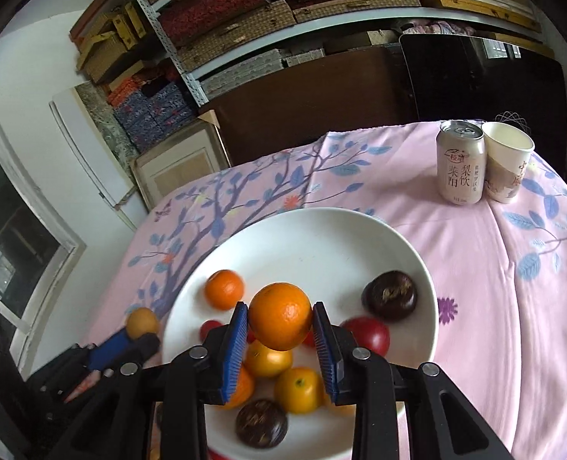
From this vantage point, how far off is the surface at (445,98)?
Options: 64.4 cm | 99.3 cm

64.4 cm

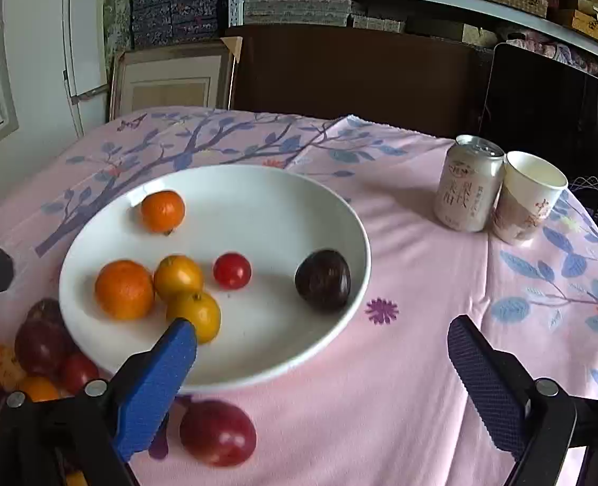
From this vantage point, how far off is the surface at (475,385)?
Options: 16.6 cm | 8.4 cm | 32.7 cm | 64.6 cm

8.4 cm

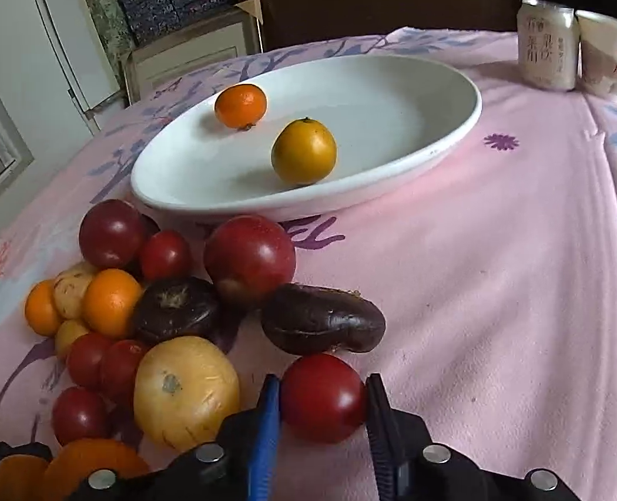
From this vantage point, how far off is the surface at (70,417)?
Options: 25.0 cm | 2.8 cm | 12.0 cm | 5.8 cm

12.0 cm

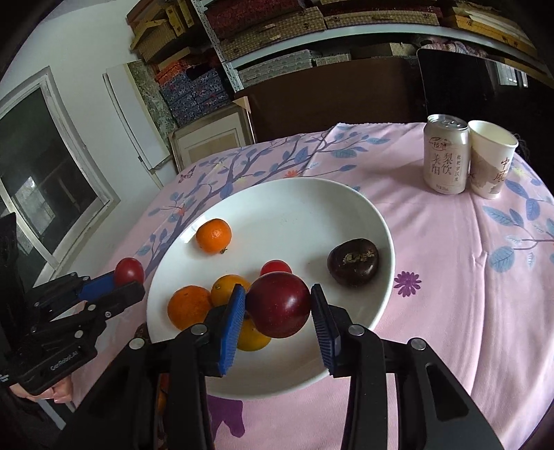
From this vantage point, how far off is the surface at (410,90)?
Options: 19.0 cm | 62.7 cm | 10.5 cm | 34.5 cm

62.7 cm

